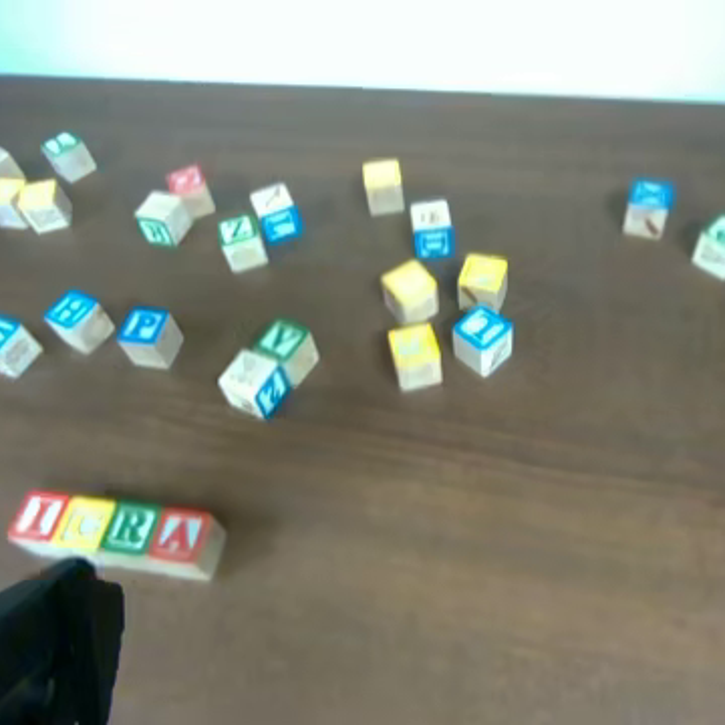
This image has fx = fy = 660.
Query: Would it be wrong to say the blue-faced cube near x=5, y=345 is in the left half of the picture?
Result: no
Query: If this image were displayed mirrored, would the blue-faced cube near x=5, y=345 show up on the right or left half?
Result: right
